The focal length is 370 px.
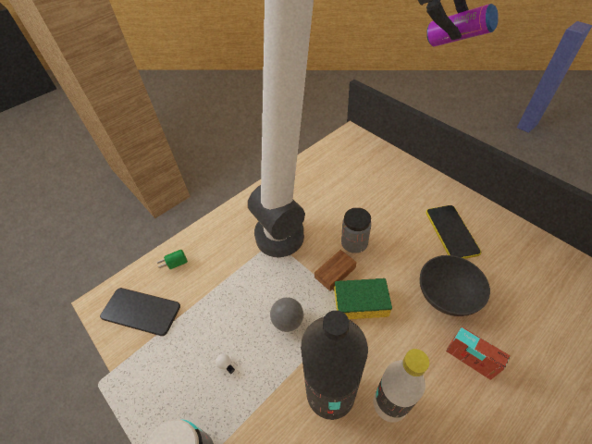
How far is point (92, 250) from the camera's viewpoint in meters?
1.96

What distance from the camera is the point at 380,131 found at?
107.9 centimetres

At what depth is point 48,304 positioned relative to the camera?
1.77 m

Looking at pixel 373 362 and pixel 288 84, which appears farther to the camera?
pixel 373 362

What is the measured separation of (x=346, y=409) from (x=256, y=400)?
166 mm

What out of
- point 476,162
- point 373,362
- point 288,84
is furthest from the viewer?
point 476,162

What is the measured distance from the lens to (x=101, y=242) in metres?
1.99

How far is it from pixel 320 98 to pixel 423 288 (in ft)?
7.39

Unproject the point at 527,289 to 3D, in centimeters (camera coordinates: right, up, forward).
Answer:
(48.5, -14.0, 76.8)

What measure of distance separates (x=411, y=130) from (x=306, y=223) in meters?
0.39

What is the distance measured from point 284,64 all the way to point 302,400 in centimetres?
56.6

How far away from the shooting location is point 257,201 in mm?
780

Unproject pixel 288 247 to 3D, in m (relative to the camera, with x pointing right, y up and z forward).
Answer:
(-0.018, -0.057, 0.826)

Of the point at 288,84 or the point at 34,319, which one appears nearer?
the point at 288,84

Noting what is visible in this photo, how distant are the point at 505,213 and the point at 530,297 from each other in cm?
22.6

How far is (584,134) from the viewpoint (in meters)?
2.32

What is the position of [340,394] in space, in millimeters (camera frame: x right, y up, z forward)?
(62, -237, 504)

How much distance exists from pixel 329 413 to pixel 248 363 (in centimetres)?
18.6

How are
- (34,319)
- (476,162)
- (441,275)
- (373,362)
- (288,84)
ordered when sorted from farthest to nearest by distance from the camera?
(34,319) > (476,162) > (441,275) > (373,362) > (288,84)

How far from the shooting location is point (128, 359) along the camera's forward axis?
721mm

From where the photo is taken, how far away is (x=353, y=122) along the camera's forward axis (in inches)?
45.09

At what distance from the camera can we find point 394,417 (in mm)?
598
